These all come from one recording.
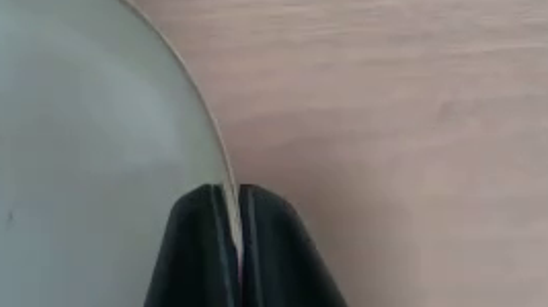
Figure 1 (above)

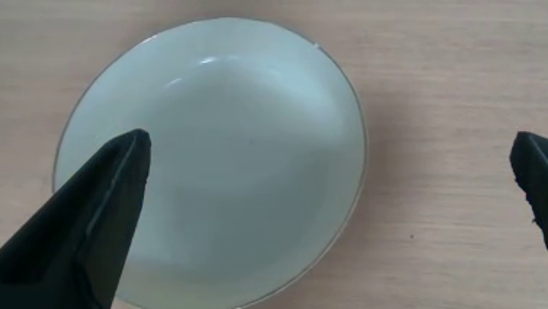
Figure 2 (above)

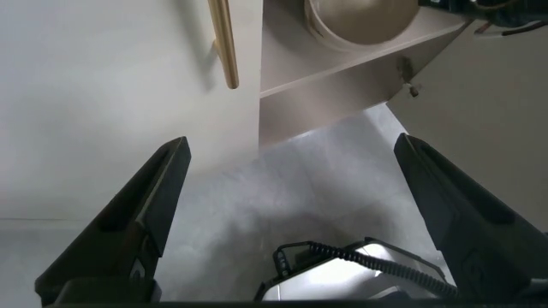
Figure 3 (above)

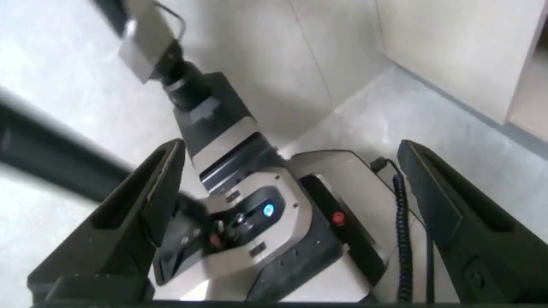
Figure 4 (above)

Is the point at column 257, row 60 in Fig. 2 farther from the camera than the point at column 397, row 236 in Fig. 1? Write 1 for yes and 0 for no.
1
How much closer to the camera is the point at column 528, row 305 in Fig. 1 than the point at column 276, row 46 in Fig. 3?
0.248 metres
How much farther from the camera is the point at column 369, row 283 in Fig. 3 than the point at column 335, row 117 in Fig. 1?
0.336 metres
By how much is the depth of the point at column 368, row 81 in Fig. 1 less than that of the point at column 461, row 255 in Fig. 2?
0.032 metres
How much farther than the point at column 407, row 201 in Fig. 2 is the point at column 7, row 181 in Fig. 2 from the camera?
around 0.057 metres
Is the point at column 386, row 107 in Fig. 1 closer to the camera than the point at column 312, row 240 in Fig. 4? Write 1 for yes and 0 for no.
1
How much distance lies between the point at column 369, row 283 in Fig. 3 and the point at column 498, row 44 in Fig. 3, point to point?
around 0.464 metres
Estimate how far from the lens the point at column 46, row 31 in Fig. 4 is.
around 0.628 metres
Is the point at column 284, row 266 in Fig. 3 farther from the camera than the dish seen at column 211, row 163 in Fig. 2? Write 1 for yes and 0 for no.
1
